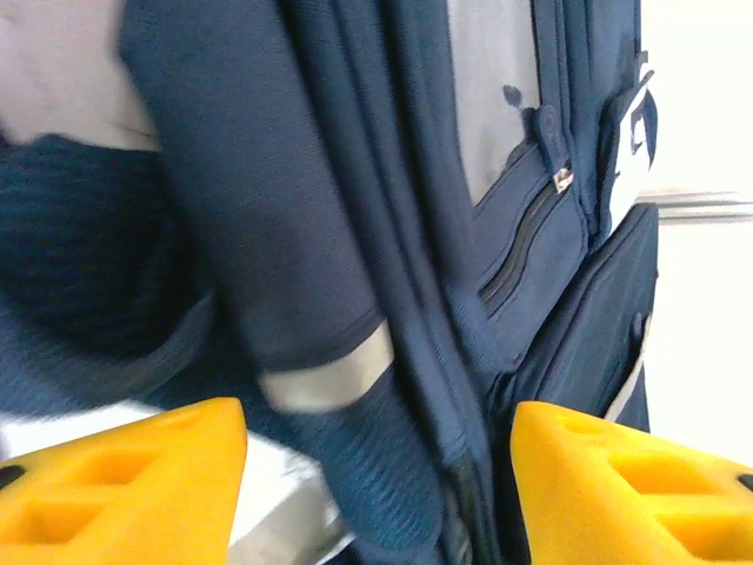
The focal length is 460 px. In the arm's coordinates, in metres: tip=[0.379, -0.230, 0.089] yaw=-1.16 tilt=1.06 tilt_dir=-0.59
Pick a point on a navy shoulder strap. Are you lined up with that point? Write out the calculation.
Navy shoulder strap: pixel (354, 425)
Going straight down, the gripper lands at: (315, 408)
Offset right in the picture ≈ 0.010 m
Offset up in the picture ≈ -0.005 m
Picture right, in the arm's axes = (cos(yaw), sin(yaw)) = (cos(-1.16), sin(-1.16)) = (0.399, -0.917)
Picture up, in the arm's axes = (-sin(yaw), cos(yaw)) = (0.917, 0.399)
Move = offset right × picture right + offset up × picture up = 0.010 × (0.399, -0.917) + (-0.005) × (0.917, 0.399) = (-0.001, -0.011) m
Target = tip + move = (0.379, -0.230) + (-0.001, -0.011) = (0.378, -0.241) m
Distance to move = √((-0.001)² + (-0.011)²) = 0.011 m
Lined up (within 0.02 m)? 0.011 < 0.02, so yes
